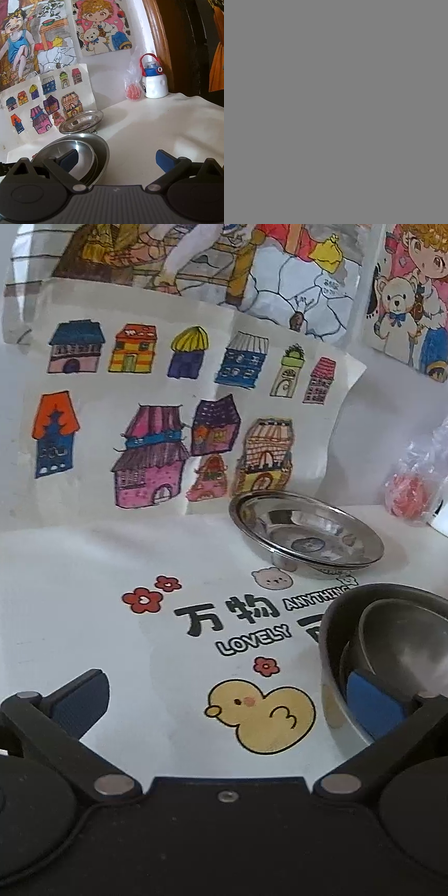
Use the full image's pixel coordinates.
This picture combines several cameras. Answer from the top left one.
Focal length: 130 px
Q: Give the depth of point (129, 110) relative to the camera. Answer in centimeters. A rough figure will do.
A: approx. 50 cm
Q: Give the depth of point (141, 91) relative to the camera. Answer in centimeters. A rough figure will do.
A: approx. 55 cm
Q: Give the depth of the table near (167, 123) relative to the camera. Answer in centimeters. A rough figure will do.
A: approx. 35 cm
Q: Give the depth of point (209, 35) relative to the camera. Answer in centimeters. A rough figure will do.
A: approx. 52 cm
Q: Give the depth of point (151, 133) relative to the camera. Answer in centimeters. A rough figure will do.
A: approx. 33 cm
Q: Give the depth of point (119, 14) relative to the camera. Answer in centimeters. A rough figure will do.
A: approx. 49 cm
